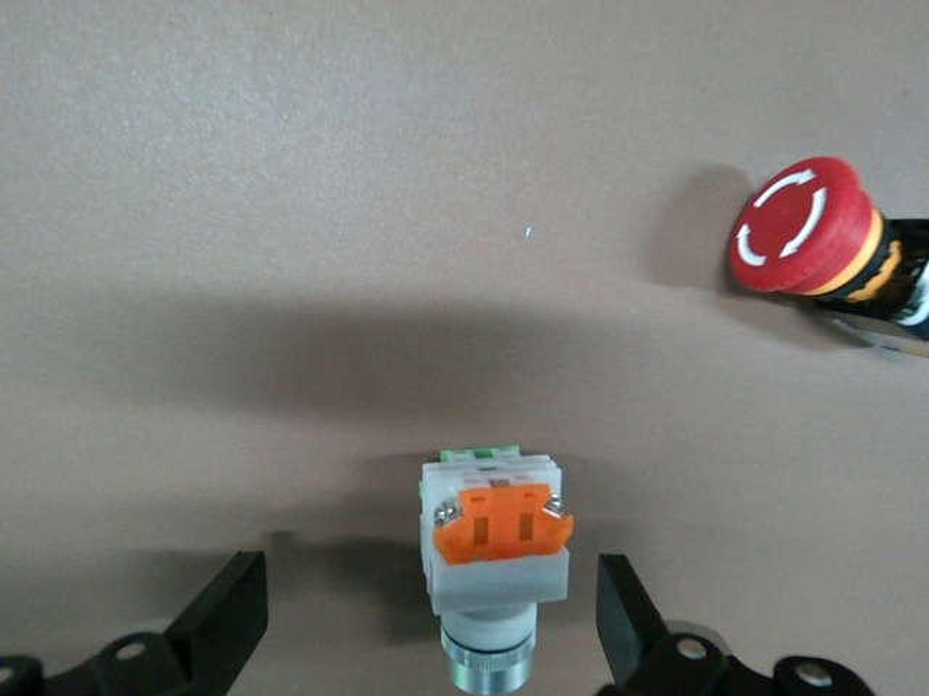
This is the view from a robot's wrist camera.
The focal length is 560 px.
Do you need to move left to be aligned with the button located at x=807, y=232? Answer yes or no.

No

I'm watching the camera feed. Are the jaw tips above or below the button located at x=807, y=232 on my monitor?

Below

